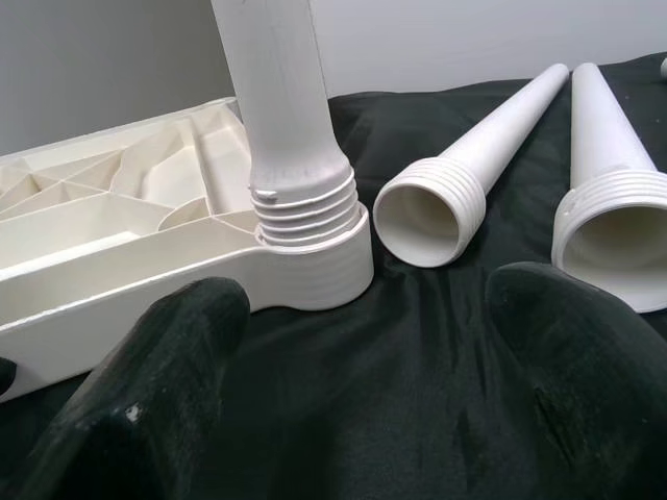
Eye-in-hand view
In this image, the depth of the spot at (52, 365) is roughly 17.2 cm.
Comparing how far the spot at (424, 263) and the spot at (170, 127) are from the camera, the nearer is the spot at (424, 263).
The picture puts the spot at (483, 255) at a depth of 21.3 cm.
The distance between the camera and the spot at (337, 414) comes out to 14.6 cm.
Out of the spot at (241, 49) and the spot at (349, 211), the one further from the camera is the spot at (349, 211).
